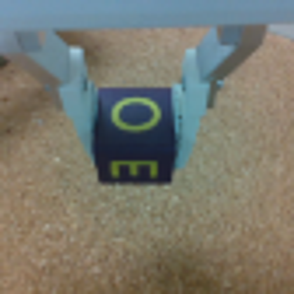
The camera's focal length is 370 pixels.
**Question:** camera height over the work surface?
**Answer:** It's 26.2 centimetres up.

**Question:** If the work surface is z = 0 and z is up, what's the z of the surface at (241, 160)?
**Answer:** It's 0.0 centimetres up.

